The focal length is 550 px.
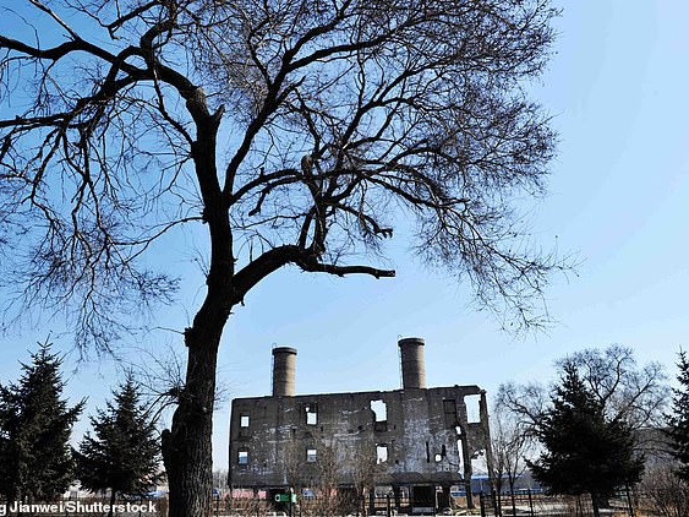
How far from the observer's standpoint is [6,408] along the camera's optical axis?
65.8 ft

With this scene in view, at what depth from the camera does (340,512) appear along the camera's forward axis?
64.9ft

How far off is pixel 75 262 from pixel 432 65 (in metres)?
4.26

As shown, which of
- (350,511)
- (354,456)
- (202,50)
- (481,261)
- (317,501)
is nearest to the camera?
(202,50)

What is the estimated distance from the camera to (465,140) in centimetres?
590

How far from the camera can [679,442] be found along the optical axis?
2621cm

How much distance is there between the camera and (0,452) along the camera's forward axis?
19.2 meters

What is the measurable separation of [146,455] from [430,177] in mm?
18742

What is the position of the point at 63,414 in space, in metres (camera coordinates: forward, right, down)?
(21.45, -11.06, 6.13)

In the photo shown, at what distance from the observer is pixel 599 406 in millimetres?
21220

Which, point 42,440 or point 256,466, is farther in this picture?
point 256,466

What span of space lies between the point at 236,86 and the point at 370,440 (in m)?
36.5

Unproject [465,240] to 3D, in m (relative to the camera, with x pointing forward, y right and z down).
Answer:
(6.26, 1.37, -0.20)

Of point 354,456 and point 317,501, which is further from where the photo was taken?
point 354,456

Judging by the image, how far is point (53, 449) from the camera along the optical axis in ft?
67.1

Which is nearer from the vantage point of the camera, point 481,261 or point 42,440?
point 481,261

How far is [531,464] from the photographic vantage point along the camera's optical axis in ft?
76.7

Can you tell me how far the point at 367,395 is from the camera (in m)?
41.0

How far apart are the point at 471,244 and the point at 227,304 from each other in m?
2.82

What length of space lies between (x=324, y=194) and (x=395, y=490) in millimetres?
35489

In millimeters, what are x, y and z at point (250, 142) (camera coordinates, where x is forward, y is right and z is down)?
(5526, -948, -1163)

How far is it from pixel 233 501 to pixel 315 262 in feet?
59.4

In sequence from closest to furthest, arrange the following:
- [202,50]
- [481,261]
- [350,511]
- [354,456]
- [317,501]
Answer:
[202,50], [481,261], [317,501], [350,511], [354,456]
